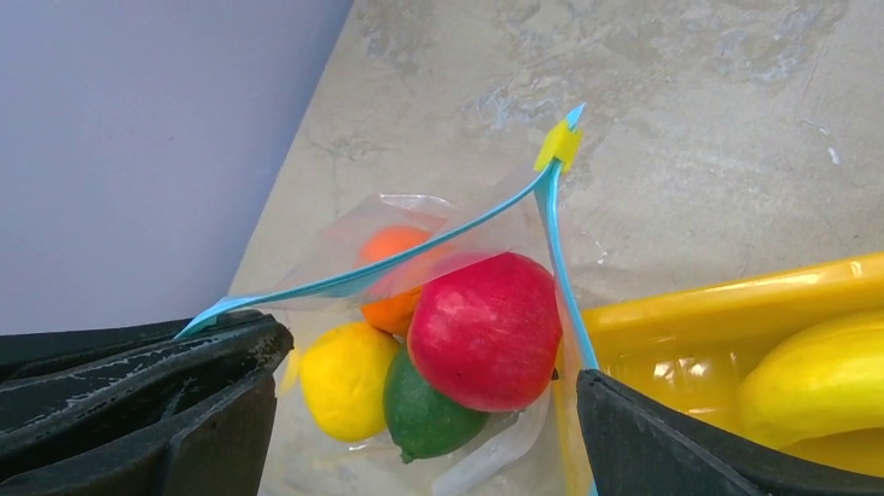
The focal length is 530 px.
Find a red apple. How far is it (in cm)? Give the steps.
Pixel: (484, 331)
Edge pixels: (465, 406), (508, 253)
Size in pixels = √((508 - 465)² + (406 - 253)²) = 159 px
Real size ≈ 7.1 cm
Depth = focal length · real size / size in pixels = 530 · 7.1 / 159 = 23.7 cm
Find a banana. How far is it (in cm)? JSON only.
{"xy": [843, 380], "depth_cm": 18.2}
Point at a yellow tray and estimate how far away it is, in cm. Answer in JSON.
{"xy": [680, 343], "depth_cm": 25.9}
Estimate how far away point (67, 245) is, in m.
0.444
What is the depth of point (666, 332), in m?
0.247
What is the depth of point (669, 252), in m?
0.291
